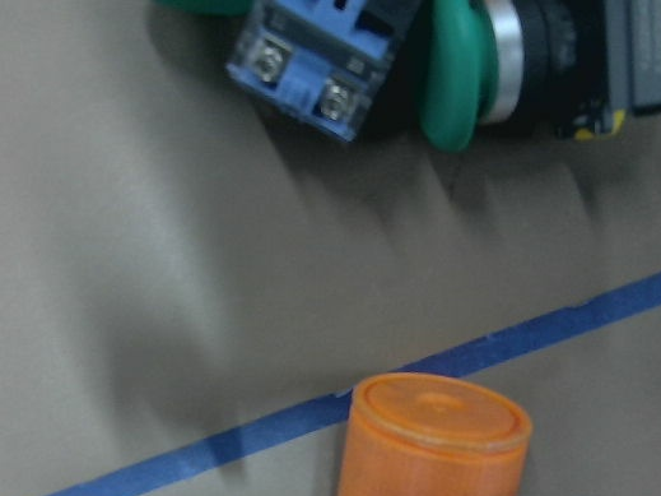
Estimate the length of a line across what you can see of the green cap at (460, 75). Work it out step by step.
Real size: about 1.4 cm
Endpoints: (428, 71), (488, 80)
Size in the image = sqrt((488 - 428)^2 + (80 - 71)^2) = 61 px
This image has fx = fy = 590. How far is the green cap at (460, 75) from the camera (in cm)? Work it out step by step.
Depth = focal length * real size / size in the image = 590 * 1.4 / 61 = 13.5 cm
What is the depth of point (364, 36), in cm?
12.4
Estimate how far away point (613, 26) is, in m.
0.13
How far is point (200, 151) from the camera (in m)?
0.16
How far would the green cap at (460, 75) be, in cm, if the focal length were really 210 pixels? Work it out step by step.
Depth = focal length * real size / size in the image = 210 * 1.4 / 61 = 4.8 cm
